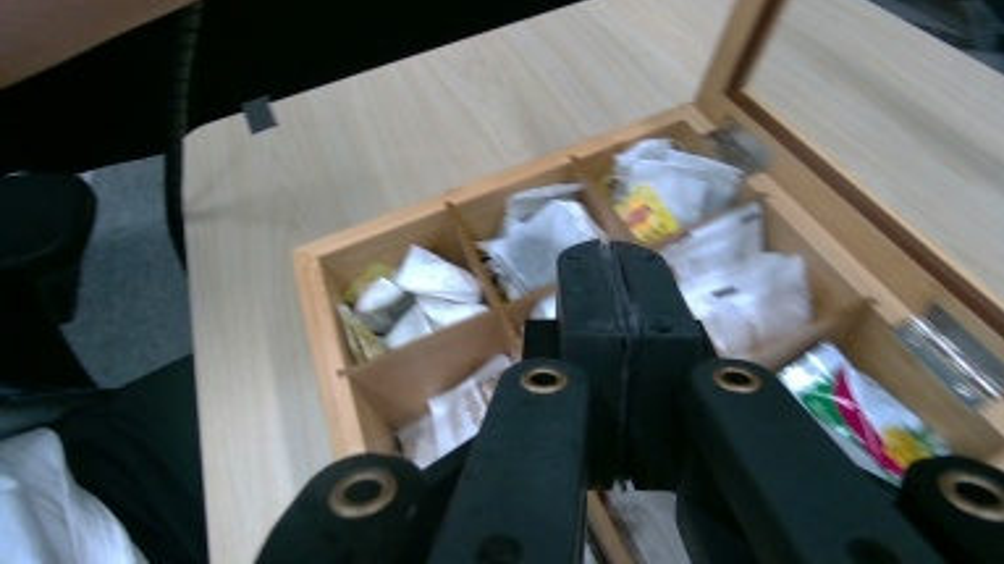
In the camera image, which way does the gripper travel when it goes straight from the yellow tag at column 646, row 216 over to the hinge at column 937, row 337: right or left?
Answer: Right
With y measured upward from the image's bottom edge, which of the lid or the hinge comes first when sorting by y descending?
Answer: The lid
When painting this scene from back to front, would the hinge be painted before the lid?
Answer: No
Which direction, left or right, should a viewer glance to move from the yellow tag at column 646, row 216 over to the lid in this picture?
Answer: Right
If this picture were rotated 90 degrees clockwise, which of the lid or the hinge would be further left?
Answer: The hinge
